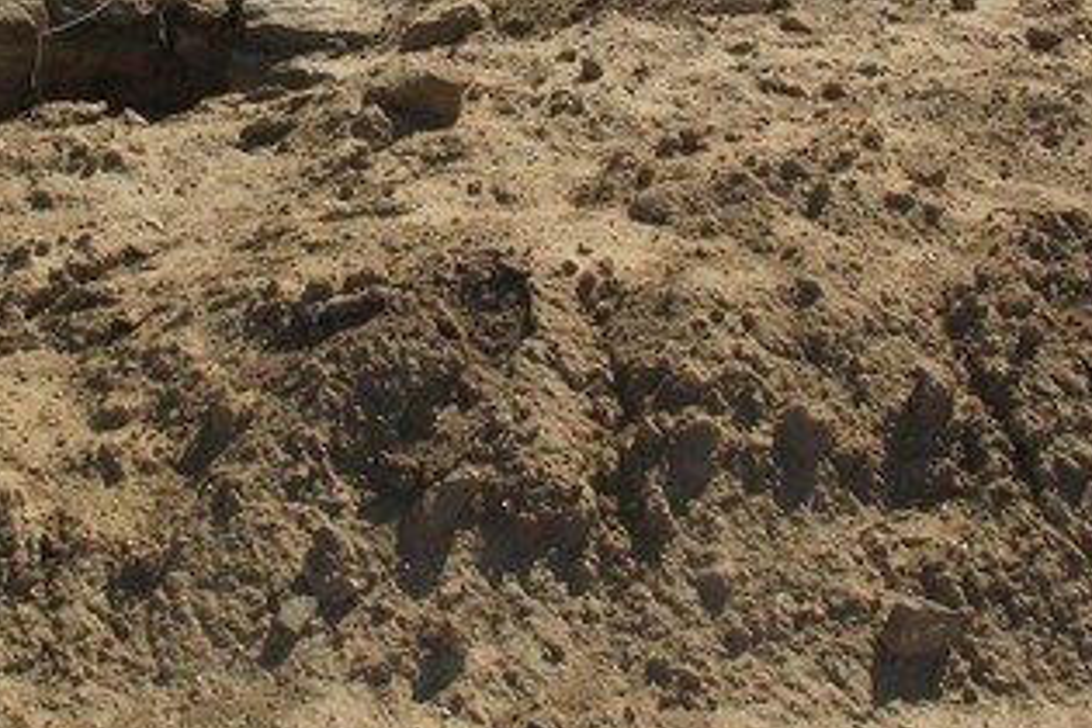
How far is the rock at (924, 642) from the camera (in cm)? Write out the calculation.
Edge pixels: (914, 596), (914, 702)
True size ≈ 19.9 cm
Apparent size = 702 - 596 = 106 px
Focal length ≈ 2420 px
Distance = focal length · true size / apparent size = 2420 · 19.9 / 106 = 454.3 cm
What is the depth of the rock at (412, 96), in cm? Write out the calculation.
Edge pixels: (366, 99), (468, 99)
True size ≈ 26.5 cm
Apparent size = 468 - 366 = 102 px
Distance = focal length · true size / apparent size = 2420 · 26.5 / 102 = 628.7 cm
